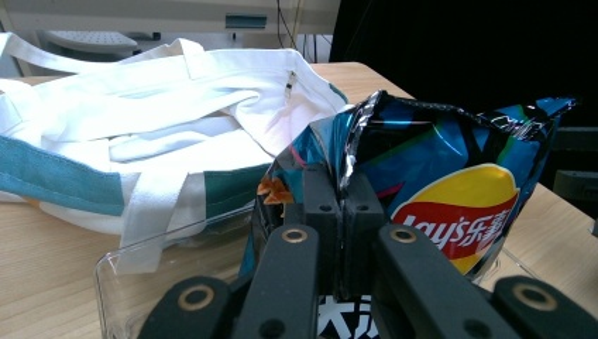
| depth of the spot at (199, 304) | 0.054 meters. |
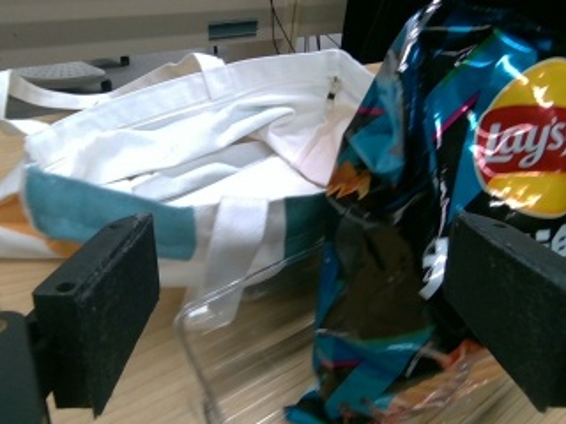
| depth of the white tote bag at (179, 133) | 0.364 meters. |
